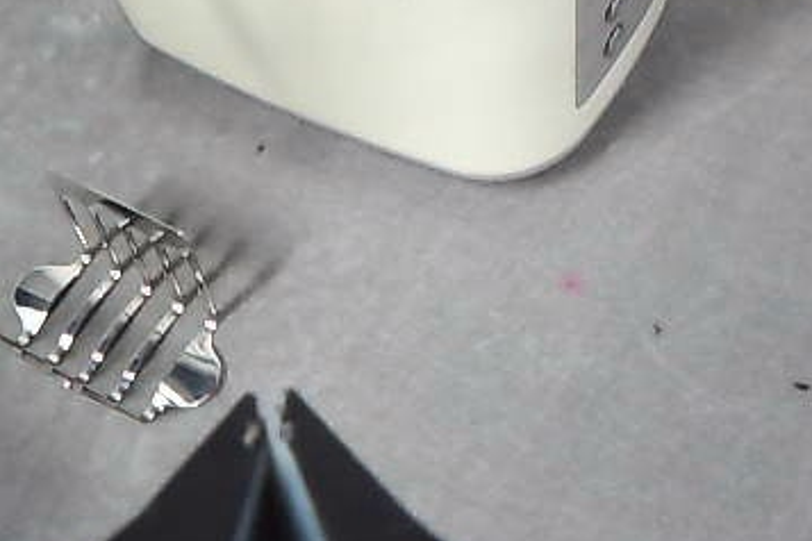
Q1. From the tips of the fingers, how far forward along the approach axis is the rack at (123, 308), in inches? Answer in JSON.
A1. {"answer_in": 12.6}

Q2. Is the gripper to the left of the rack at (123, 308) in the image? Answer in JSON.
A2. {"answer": false}

